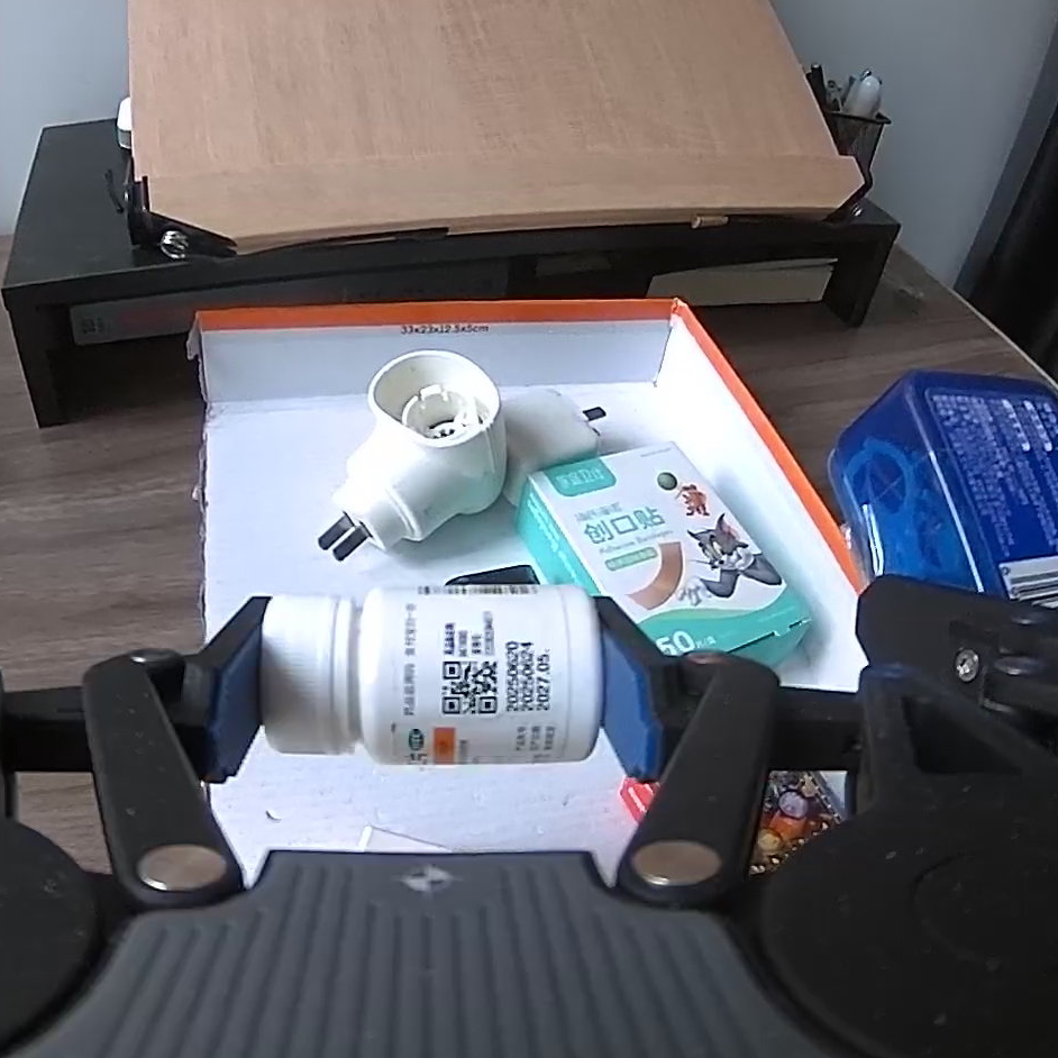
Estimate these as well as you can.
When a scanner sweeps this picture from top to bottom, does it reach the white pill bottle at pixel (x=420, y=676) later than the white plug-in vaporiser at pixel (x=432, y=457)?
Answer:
Yes.
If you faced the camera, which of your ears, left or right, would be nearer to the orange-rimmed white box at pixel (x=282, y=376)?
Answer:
Right.
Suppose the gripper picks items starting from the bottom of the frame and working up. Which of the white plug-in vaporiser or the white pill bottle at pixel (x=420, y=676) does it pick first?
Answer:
The white pill bottle.
